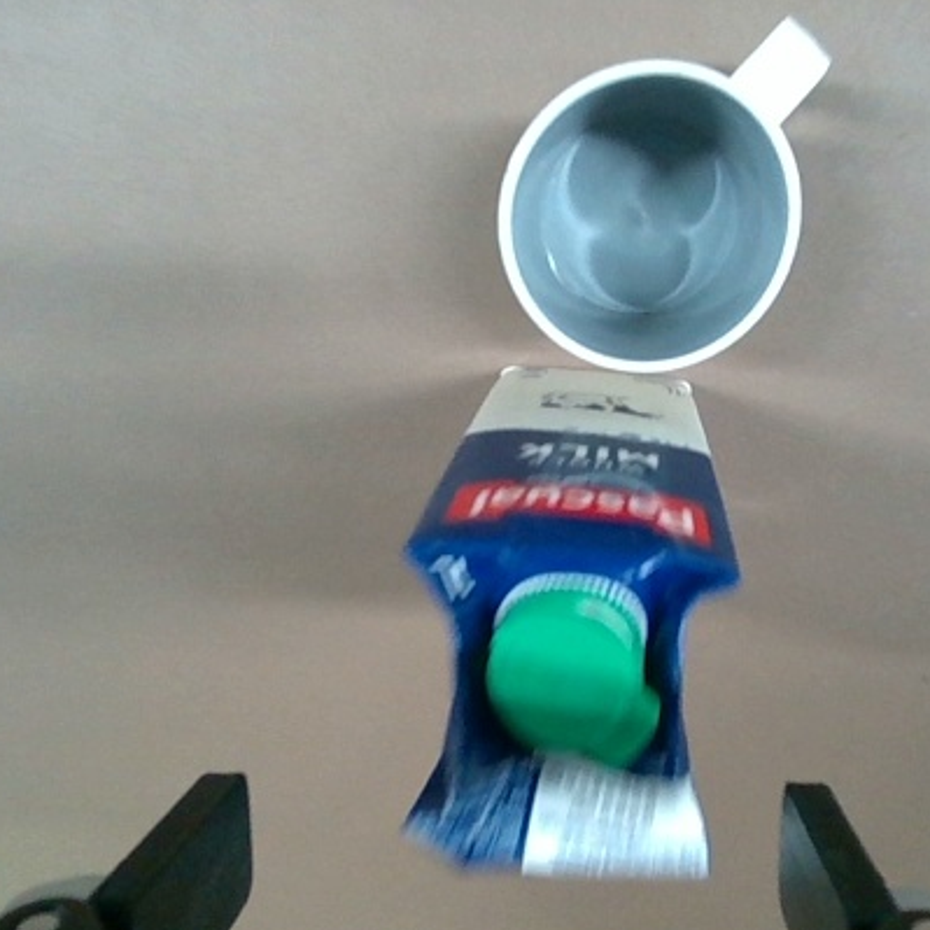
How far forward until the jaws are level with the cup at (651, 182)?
17.9 cm.
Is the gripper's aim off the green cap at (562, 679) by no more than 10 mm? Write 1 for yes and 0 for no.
0
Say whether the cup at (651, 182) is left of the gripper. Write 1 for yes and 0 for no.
0
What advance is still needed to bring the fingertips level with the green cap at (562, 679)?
1.8 cm.
